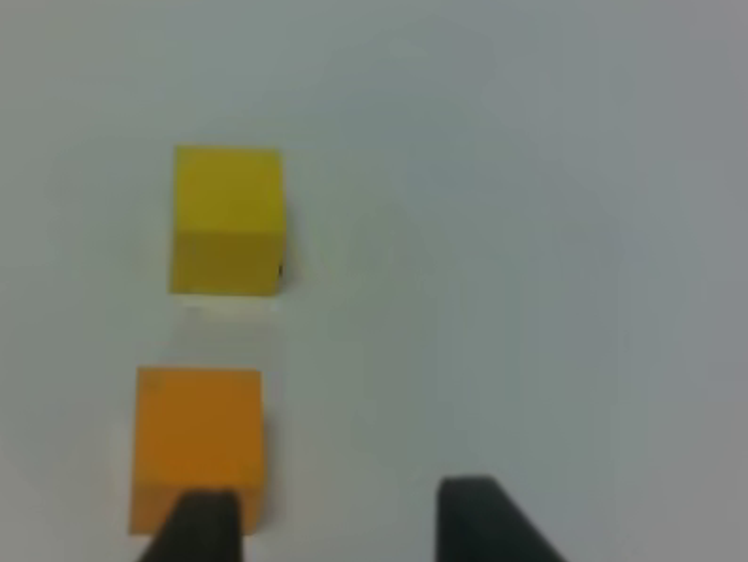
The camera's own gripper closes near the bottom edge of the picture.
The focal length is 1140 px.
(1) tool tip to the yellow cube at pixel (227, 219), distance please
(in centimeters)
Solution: 28.8
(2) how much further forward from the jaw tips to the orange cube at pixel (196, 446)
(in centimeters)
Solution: 20.4
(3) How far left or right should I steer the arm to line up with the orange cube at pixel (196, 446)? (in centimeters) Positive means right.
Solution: -2.5
